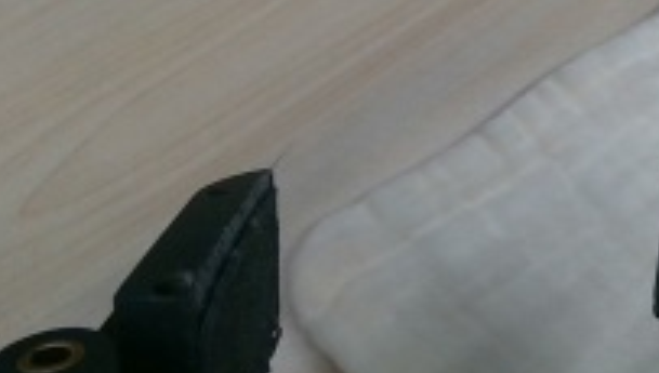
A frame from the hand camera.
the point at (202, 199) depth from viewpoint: 8.9 centimeters
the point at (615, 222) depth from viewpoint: 13.8 centimeters
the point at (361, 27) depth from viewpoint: 16.7 centimeters
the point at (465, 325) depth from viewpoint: 13.3 centimeters
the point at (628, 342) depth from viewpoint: 12.8 centimeters
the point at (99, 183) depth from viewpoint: 15.7 centimeters
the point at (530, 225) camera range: 14.0 centimeters
